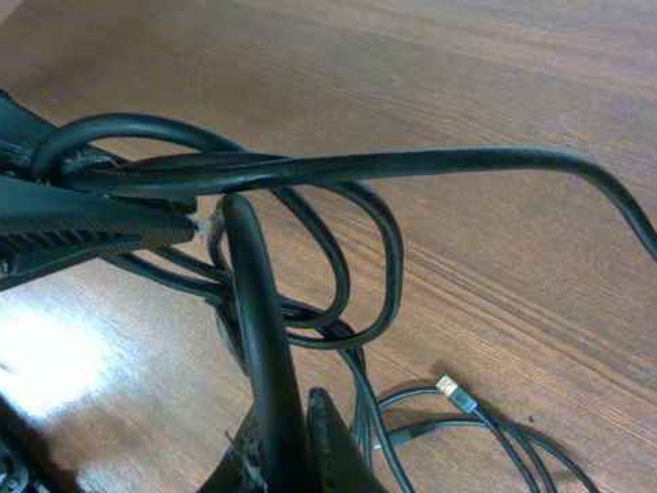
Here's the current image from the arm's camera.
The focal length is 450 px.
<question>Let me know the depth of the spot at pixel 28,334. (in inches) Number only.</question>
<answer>18.5</answer>
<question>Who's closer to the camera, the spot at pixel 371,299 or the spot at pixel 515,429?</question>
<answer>spot at pixel 515,429</answer>
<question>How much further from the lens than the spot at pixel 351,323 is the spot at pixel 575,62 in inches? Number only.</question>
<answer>2.8</answer>
